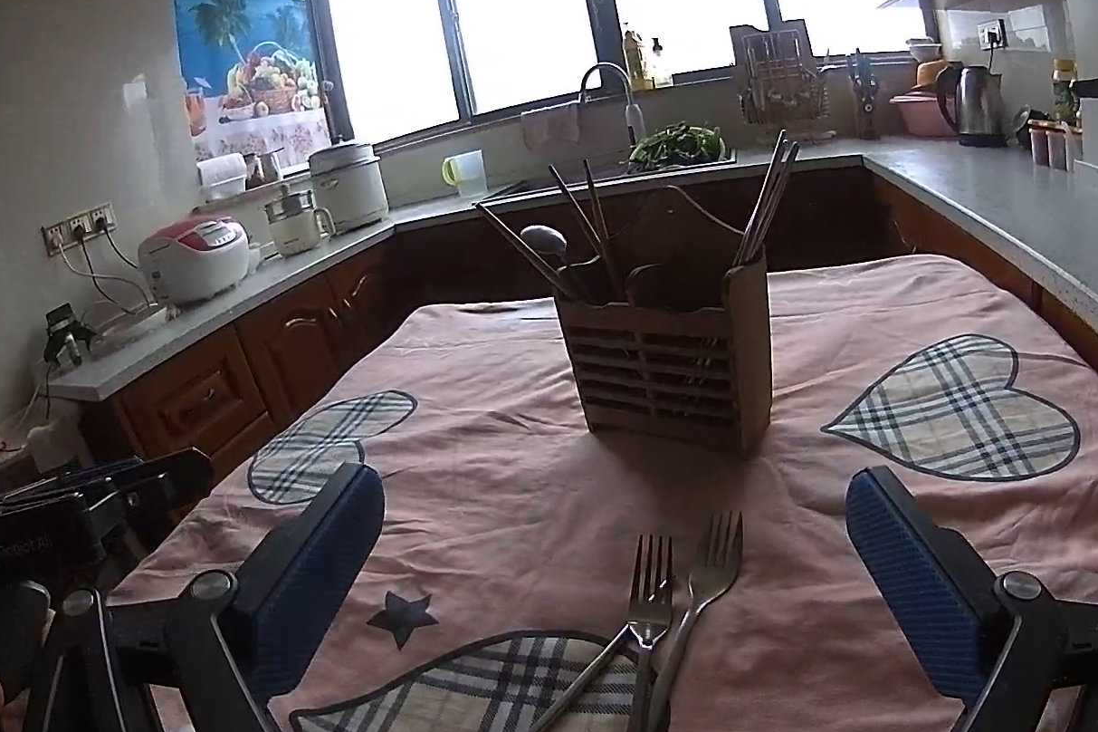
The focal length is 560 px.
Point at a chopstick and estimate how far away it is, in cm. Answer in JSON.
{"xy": [566, 699], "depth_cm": 21.7}
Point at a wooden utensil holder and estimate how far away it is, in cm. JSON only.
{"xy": [662, 372], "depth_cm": 39.6}
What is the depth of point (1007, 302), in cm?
48.1
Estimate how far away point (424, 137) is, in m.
2.227
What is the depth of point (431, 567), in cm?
31.8
